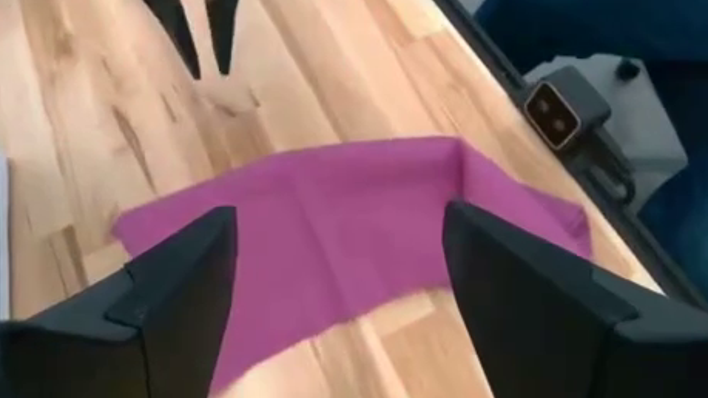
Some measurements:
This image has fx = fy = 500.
Q1. Fingertips to the towel at pixel x=338, y=239, what's the distance in cm? Just the number.
A1. 26.2

